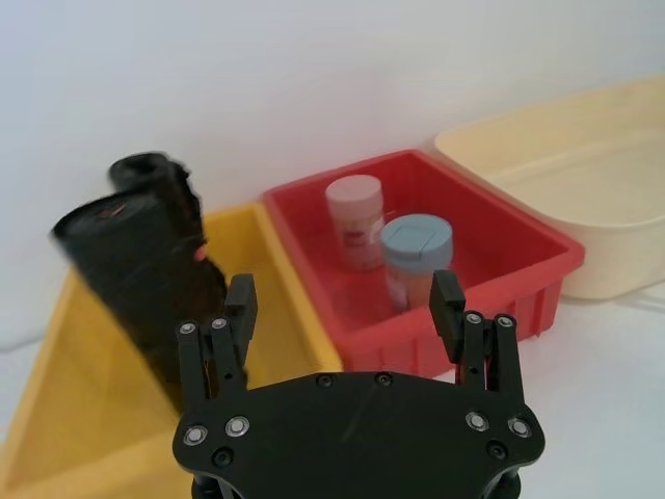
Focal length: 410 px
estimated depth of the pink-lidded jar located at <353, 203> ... 14 inches
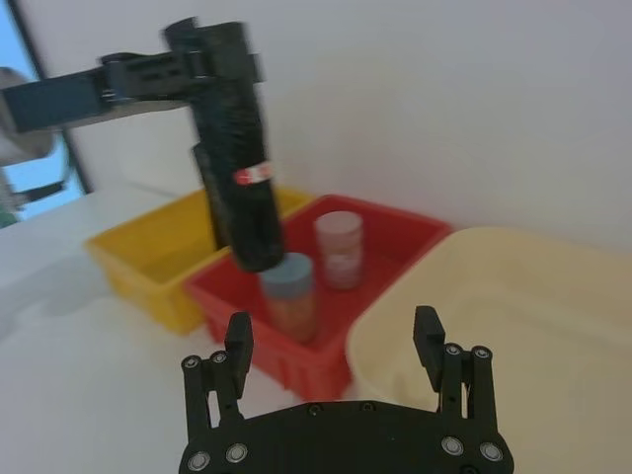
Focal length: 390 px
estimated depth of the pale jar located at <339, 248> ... 17 inches
